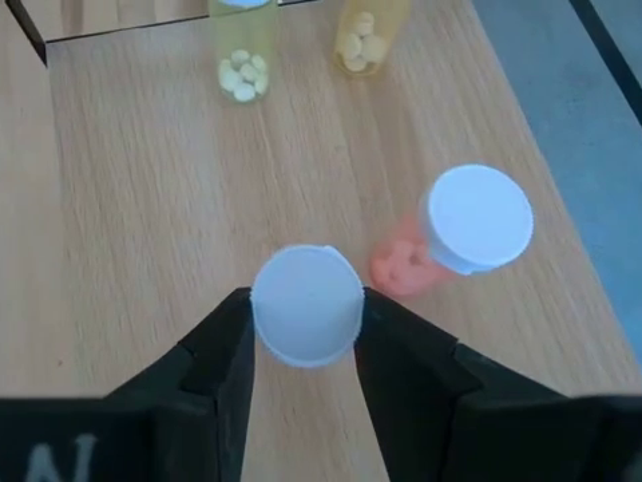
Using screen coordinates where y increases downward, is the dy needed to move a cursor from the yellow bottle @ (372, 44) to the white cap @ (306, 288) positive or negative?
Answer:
Positive
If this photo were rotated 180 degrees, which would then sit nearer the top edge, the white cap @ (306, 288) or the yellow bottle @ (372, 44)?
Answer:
The white cap
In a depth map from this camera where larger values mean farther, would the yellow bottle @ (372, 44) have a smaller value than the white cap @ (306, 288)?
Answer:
No
